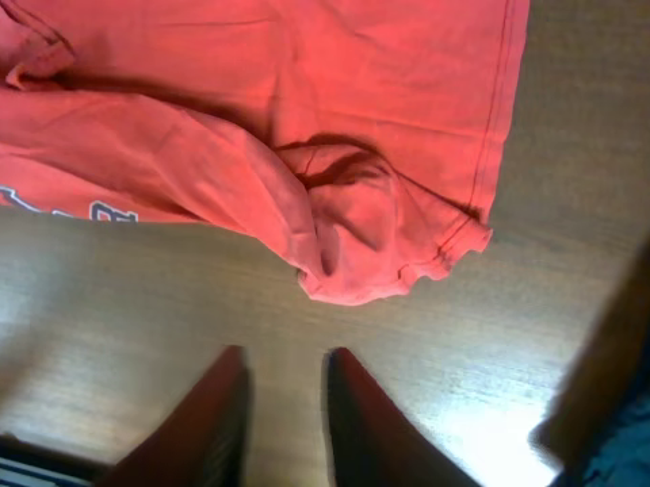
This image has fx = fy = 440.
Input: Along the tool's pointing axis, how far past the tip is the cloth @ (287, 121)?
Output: ~32.8 centimetres.
